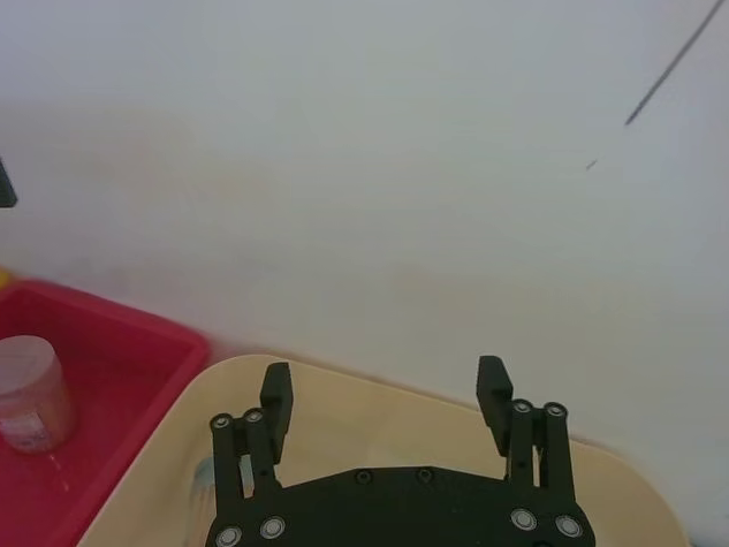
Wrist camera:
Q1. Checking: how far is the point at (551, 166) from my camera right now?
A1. 22.4 cm

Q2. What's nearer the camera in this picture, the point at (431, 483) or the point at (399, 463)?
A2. the point at (431, 483)

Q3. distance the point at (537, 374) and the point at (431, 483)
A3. 23.1 cm

